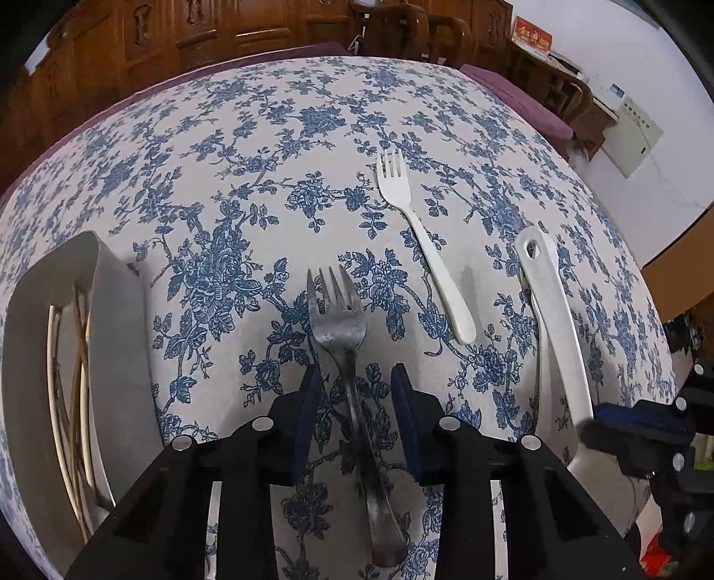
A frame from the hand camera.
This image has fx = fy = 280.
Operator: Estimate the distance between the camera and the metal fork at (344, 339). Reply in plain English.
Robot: Roughly 133 mm.
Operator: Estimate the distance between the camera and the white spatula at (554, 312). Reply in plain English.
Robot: Roughly 86 mm.
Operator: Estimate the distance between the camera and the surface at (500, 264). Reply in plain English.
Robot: Roughly 181 mm.
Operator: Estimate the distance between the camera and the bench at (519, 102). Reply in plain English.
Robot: Roughly 609 mm.
